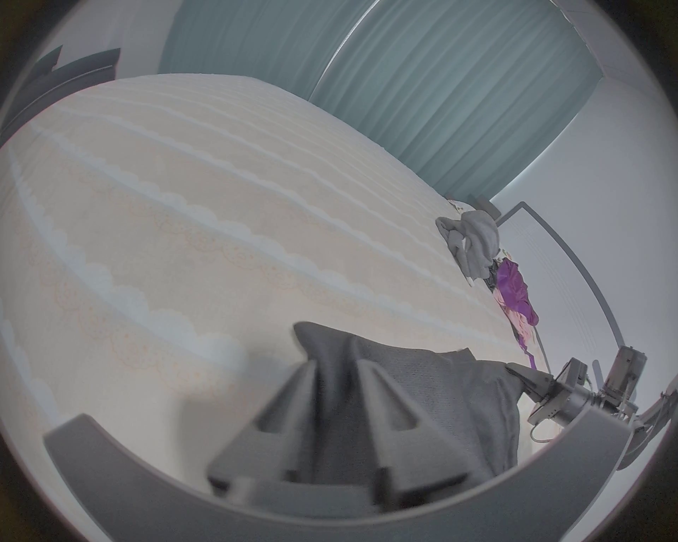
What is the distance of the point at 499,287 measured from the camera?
1.448 feet

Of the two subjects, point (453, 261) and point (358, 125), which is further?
point (358, 125)

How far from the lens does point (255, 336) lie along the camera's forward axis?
0.09 metres

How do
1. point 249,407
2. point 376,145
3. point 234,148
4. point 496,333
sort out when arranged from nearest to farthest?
point 249,407 < point 234,148 < point 496,333 < point 376,145

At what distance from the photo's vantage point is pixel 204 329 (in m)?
0.08

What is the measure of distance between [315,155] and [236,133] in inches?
5.13

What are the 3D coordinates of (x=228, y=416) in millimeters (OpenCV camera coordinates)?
(-51, 67, 63)

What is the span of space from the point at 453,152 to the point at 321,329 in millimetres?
1646

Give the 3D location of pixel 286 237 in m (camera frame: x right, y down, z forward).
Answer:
(-0.042, -0.028, 0.143)

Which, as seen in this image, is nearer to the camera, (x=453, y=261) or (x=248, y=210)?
(x=248, y=210)

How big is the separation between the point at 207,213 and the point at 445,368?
0.23m

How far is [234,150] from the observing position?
0.17 metres

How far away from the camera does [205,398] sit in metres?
0.06

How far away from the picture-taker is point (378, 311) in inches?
5.98

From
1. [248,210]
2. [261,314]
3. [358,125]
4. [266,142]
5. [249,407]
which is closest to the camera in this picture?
[249,407]

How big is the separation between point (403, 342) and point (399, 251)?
12.7 centimetres

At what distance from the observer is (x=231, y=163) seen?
157 mm

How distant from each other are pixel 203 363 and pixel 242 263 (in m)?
0.06

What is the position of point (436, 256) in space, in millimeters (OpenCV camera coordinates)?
(177, -29, 307)

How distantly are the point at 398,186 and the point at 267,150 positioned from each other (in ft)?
1.20

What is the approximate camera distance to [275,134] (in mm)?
256

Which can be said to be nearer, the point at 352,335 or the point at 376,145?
the point at 352,335

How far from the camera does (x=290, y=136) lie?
28.0 cm
